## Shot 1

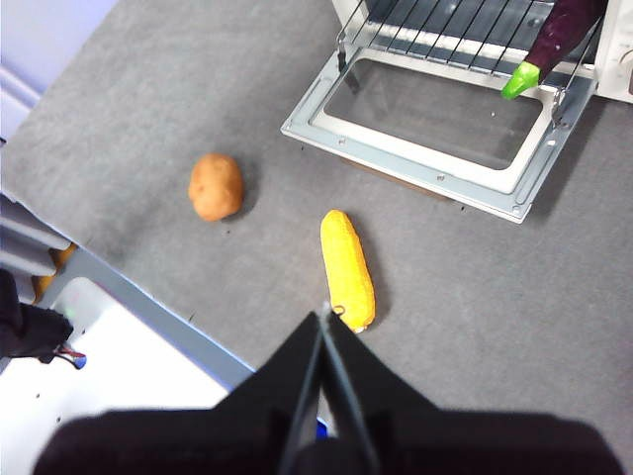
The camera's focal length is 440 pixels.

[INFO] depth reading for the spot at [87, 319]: 577 millimetres.
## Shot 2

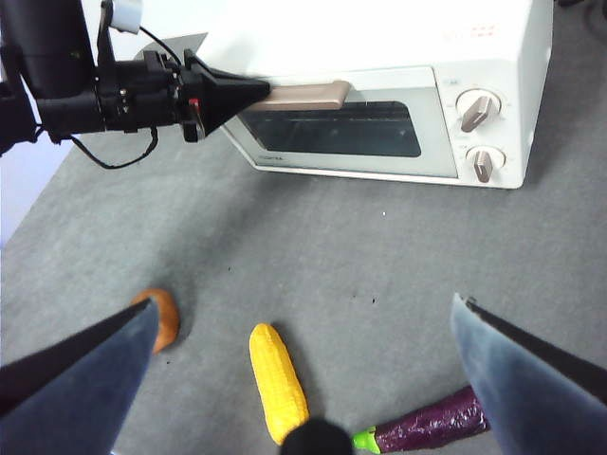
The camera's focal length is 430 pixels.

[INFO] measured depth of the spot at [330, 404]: 448 millimetres.
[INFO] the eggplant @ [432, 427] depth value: 381 millimetres.
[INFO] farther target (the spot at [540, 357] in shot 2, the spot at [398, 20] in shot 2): The spot at [398, 20] in shot 2.
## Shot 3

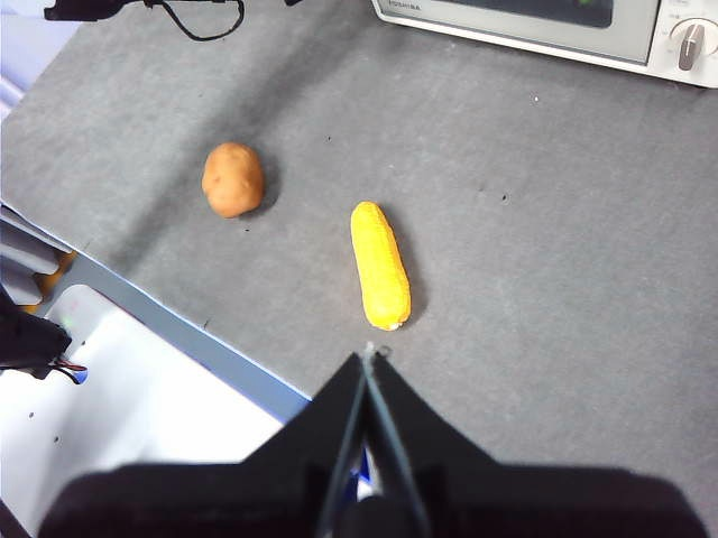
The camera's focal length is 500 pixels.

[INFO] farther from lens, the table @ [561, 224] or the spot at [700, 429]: The table @ [561, 224].
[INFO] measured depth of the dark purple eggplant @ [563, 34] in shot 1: 382 millimetres.
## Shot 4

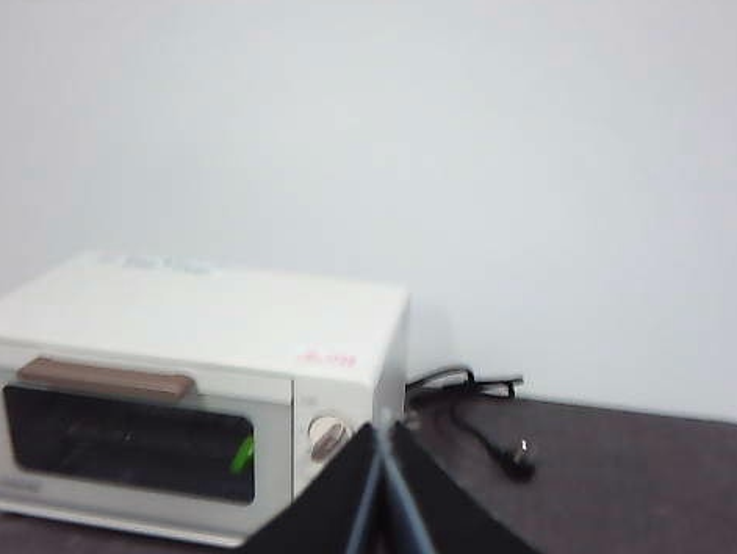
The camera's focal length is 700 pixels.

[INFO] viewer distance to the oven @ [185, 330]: 607 millimetres.
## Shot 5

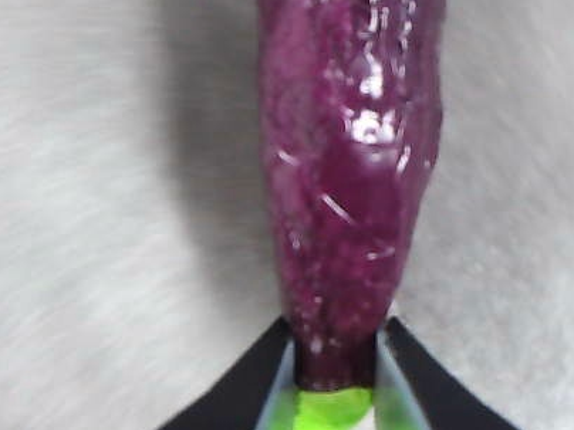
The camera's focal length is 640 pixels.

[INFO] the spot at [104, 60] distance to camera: 167 millimetres.
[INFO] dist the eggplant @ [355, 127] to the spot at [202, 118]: 68 millimetres.
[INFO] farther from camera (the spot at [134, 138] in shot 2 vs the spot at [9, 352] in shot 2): The spot at [134, 138] in shot 2.
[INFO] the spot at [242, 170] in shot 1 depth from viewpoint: 590 millimetres.
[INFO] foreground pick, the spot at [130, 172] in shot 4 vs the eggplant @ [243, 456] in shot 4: The eggplant @ [243, 456] in shot 4.
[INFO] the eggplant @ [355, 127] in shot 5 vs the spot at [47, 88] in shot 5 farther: The spot at [47, 88] in shot 5.
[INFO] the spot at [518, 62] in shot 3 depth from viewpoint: 546 millimetres.
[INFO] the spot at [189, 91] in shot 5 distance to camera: 162 millimetres.
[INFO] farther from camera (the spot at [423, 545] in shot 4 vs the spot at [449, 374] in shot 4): The spot at [449, 374] in shot 4.
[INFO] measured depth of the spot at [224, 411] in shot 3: 492 millimetres.
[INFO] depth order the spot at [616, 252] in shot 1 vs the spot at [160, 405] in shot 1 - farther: The spot at [160, 405] in shot 1.
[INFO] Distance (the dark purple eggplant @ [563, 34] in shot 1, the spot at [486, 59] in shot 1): 103 millimetres.
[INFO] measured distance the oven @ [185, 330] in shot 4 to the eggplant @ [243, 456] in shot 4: 118 millimetres.
